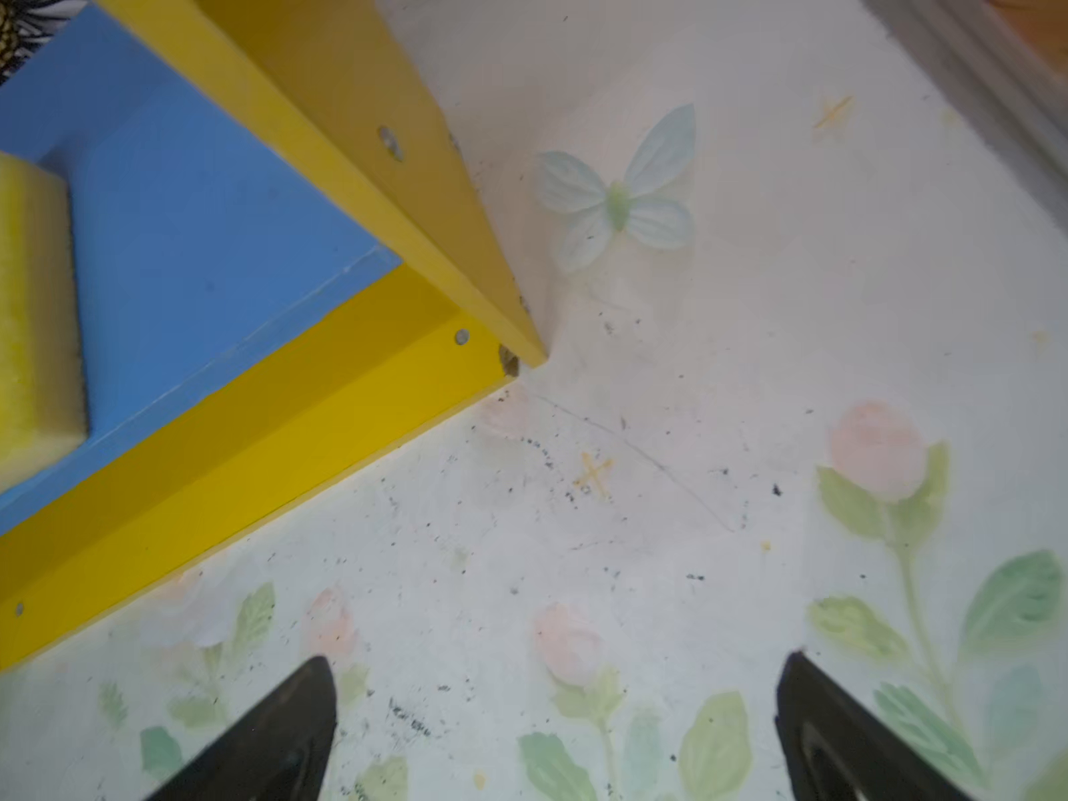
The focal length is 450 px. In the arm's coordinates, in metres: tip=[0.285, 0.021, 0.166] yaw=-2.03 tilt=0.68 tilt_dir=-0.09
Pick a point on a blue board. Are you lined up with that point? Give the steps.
Blue board: pixel (217, 257)
Spot straight below the gripper: (631, 569)
Gap right in the image ≈ -0.129 m
Gap up in the image ≈ 0.117 m
Image right, in the arm's axes = (cos(yaw), sin(yaw)) = (cos(-2.03), sin(-2.03)) = (-0.443, -0.896)
Image up, in the arm's axes = (-sin(yaw), cos(yaw)) = (0.896, -0.443)
Move = gap right × image right + gap up × image up = -0.129 × (-0.443, -0.896) + 0.117 × (0.896, -0.443) = (0.162, 0.064) m
New position = tip + move = (0.285, 0.021) + (0.162, 0.064) = (0.447, 0.085) m
Distance to move = √(0.162² + 0.064²) = 0.174 m
Lined up (within 0.02 m)? 0.174 ≥ 0.02, so no
